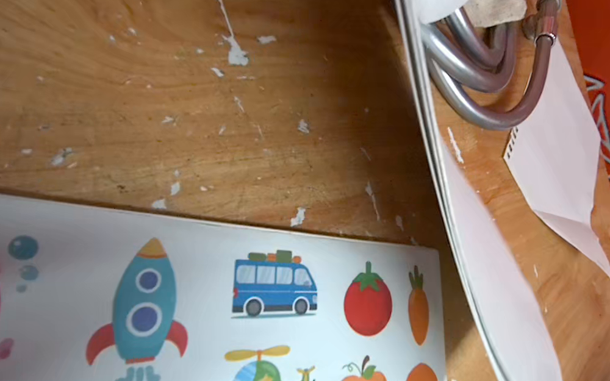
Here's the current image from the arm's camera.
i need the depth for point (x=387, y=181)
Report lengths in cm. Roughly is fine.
24

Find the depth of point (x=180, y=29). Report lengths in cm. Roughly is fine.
19

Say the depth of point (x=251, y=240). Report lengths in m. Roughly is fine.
0.18

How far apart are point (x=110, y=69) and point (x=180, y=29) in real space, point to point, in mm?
35

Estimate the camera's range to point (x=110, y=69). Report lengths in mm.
167

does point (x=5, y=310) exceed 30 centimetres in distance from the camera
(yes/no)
no

